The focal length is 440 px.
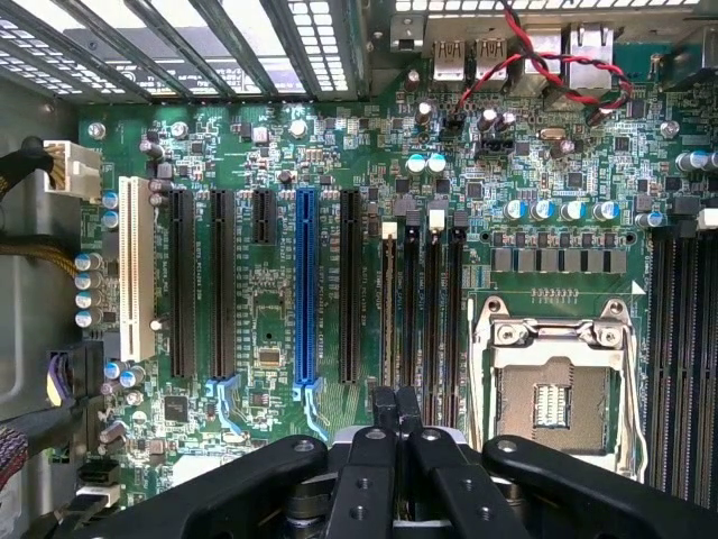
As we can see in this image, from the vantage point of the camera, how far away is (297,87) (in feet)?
0.645

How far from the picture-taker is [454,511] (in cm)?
7.6

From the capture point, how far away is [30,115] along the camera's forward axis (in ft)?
0.647

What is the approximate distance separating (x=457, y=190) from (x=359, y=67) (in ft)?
0.231

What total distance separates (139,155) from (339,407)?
157mm

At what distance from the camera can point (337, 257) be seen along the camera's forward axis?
8.31 inches

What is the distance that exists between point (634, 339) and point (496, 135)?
0.114m

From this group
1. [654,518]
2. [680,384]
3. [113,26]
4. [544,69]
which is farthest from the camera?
[680,384]

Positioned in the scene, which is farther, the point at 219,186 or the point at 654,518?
the point at 219,186

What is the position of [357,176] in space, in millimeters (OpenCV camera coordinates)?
(0, -46, 209)

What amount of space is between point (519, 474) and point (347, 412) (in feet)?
0.417

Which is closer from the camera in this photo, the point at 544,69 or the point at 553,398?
the point at 544,69

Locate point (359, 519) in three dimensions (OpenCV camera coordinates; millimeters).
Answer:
(0, 41, 74)

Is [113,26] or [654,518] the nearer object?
[654,518]

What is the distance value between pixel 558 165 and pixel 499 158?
0.027 meters

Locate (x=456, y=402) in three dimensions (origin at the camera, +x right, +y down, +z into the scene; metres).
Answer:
(0.046, 0.060, 0.208)

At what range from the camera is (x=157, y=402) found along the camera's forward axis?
22.0cm

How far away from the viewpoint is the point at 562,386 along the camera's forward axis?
20.5cm

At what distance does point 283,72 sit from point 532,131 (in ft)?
0.378

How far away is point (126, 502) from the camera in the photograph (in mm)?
222

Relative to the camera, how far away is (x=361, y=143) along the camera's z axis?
20.9 centimetres

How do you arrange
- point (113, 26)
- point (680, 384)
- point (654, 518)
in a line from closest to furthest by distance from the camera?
point (654, 518), point (113, 26), point (680, 384)

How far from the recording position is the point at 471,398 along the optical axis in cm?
20.5
